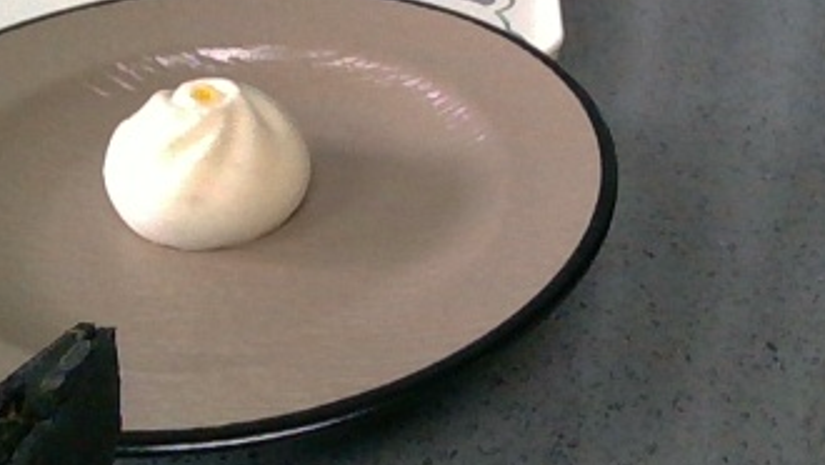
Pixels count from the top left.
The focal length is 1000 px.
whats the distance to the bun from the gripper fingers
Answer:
Around 7.1 inches, I'd say.
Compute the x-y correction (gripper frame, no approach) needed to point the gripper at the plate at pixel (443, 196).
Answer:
Move the gripper 0.1 inches to the left and 3.8 inches down.
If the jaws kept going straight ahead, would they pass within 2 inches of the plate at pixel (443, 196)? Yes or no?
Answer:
No.
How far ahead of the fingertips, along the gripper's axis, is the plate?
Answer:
6.9 inches from the fingertips.
